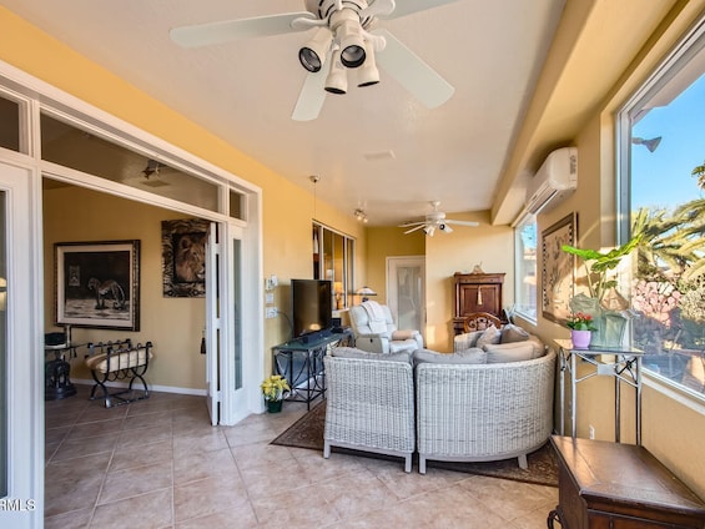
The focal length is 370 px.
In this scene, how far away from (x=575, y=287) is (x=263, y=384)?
9.92ft

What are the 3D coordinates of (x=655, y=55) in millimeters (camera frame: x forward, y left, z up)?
(1656, -1336, 923)

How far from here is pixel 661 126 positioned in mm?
1778

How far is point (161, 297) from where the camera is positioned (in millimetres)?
4785

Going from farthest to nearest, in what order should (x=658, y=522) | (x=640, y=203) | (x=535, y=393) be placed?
(x=535, y=393) → (x=640, y=203) → (x=658, y=522)

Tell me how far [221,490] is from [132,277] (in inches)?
133

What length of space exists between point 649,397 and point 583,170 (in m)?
1.50

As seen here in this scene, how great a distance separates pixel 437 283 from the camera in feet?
23.1

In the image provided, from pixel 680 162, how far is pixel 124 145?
3064 millimetres

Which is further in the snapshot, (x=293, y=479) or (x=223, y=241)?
(x=223, y=241)

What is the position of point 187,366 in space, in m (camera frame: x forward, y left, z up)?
(4.71, 2.11, -1.30)

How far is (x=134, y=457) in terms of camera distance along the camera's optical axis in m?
2.99

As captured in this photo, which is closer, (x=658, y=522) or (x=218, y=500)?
(x=658, y=522)

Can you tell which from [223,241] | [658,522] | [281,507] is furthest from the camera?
[223,241]

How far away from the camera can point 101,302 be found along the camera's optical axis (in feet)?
16.1

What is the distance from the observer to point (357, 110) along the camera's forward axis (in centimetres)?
270

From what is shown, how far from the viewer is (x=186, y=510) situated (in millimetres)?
2273

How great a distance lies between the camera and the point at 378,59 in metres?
1.43

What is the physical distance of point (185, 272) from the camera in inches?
185

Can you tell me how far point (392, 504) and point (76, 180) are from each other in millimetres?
2732

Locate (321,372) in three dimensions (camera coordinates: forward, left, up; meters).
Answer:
(5.03, 0.43, -1.47)

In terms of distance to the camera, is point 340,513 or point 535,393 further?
point 535,393

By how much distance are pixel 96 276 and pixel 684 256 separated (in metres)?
5.85
